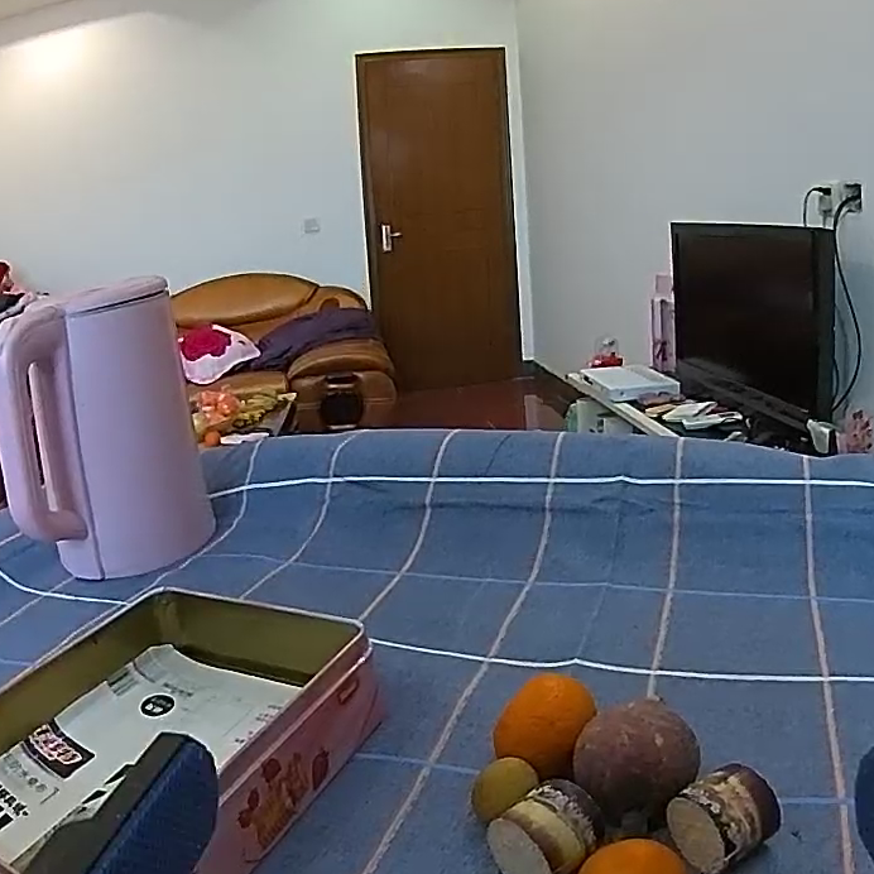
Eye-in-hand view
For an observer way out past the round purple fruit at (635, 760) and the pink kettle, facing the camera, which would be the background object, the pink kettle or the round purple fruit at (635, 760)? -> The round purple fruit.
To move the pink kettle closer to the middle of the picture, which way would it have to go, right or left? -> Right.
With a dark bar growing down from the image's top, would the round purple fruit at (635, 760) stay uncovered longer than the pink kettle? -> Yes.
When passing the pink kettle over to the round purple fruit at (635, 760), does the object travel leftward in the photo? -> No.
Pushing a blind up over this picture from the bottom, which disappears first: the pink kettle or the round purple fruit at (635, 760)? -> The round purple fruit.
